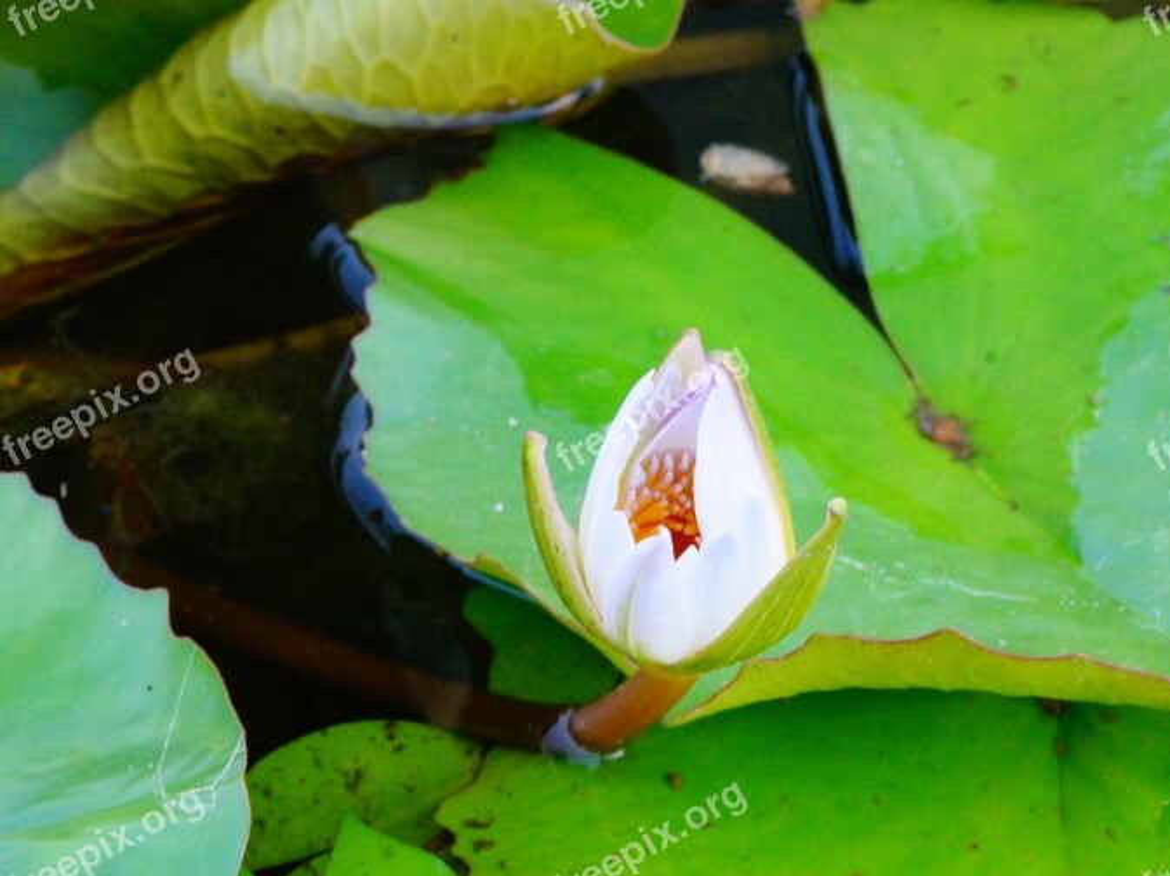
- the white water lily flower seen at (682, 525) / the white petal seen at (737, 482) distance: 20 millimetres
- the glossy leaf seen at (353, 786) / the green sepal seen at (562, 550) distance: 118 millimetres
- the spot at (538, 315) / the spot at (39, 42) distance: 145 millimetres
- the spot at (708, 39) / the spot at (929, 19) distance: 72 millimetres
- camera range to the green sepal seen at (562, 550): 335 millimetres
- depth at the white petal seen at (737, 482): 328 millimetres
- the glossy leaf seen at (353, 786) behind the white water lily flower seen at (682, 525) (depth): 81 millimetres
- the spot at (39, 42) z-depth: 467 millimetres
